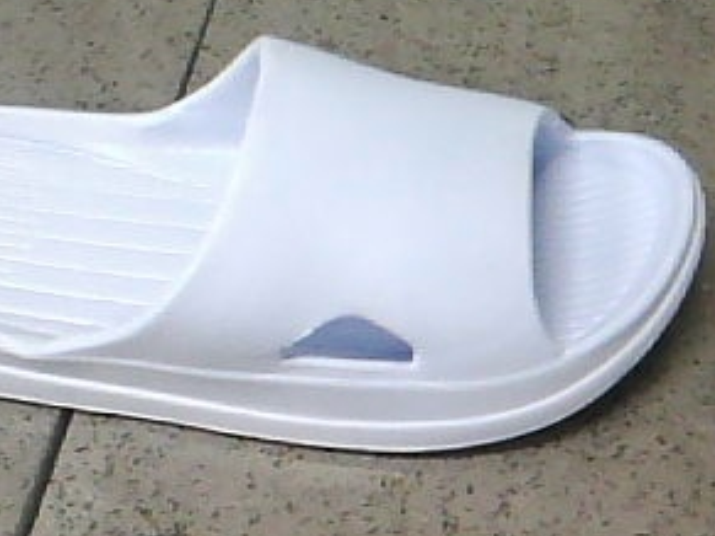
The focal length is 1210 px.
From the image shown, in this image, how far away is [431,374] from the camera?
28.6 centimetres

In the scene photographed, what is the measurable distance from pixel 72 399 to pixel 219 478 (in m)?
0.043

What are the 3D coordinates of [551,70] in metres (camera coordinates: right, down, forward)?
(0.064, -0.065, 0.398)

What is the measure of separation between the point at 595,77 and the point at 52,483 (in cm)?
21.4

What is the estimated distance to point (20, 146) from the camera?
1.126 ft

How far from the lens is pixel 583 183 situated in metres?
0.328

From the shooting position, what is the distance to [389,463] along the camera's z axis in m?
0.298

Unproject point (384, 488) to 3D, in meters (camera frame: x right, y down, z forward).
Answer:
(0.007, 0.053, 0.293)

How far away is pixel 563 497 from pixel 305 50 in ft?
0.430

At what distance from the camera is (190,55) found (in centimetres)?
40.8

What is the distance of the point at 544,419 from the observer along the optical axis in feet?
0.953

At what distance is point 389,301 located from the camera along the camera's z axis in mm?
284

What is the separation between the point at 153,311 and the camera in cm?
28.1

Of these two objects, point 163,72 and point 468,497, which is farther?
point 163,72

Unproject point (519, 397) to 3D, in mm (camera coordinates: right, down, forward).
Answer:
(39, 31, 287)

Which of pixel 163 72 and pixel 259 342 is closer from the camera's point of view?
pixel 259 342

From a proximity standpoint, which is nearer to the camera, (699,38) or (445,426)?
(445,426)

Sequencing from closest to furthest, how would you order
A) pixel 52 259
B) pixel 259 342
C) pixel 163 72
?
pixel 259 342
pixel 52 259
pixel 163 72

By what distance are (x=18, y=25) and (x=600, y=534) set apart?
0.264 m

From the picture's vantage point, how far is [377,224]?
0.941 ft

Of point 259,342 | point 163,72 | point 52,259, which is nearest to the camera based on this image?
point 259,342

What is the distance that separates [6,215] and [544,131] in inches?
5.70

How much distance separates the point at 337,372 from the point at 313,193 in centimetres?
4.3
